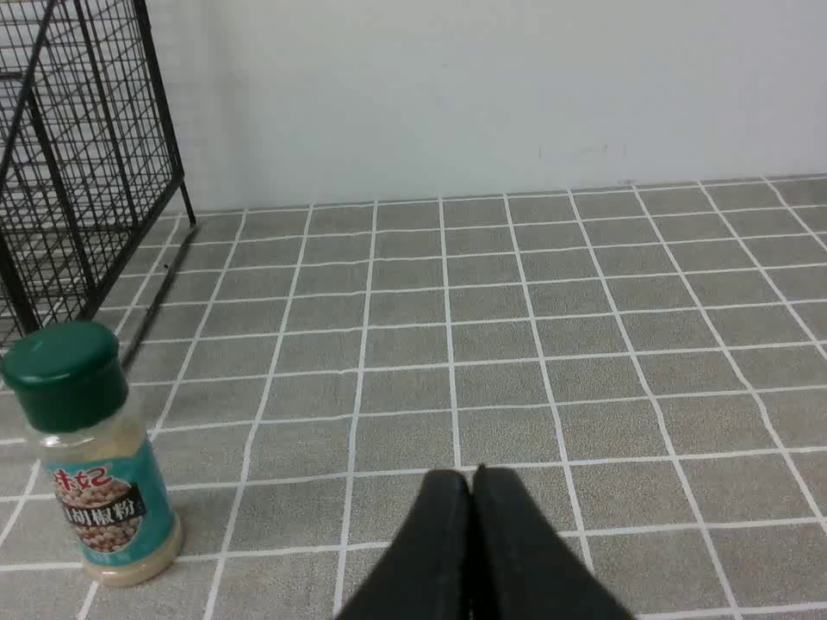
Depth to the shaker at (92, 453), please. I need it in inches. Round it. Looking through the camera, the shaker at (92, 453) is about 10 inches away.
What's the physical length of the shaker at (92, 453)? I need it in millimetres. Lengthwise, the shaker at (92, 453) comes in at around 104 millimetres.
